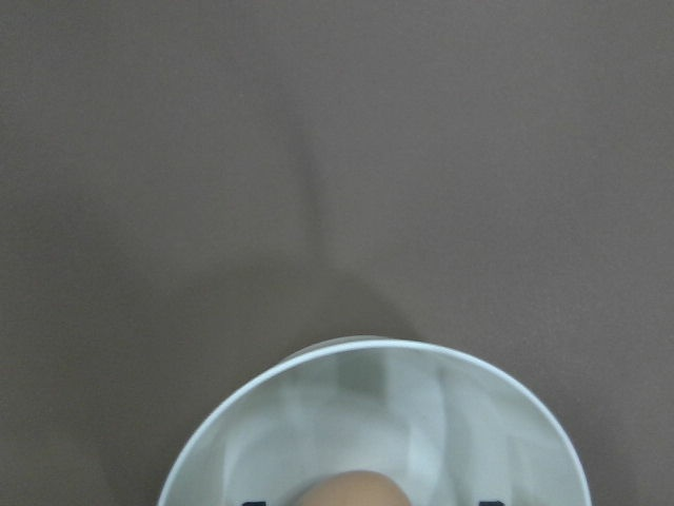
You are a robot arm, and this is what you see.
<question>depth from camera for the point at (567, 399)
I need it in centimeters.</question>
<answer>17.9 cm</answer>
<question>Straight-line distance, the point at (572, 393) to the point at (469, 24), in centimeters?</question>
<answer>13.5 cm</answer>
<question>What depth does the camera see the point at (572, 393) at, in centimeters?</question>
<answer>17.9 cm</answer>
<question>In this picture, how far from the camera is the point at (515, 205), in centimeters?</question>
<answer>17.0 cm</answer>
<question>distance camera the point at (189, 469)
I need it in centimeters.</question>
<answer>14.2 cm</answer>
<question>Say the depth of the point at (149, 227). I need it in centimeters.</question>
<answer>16.0 cm</answer>
<question>Distance of the point at (469, 24) from the lens, in centimeters?</question>
<answer>16.2 cm</answer>
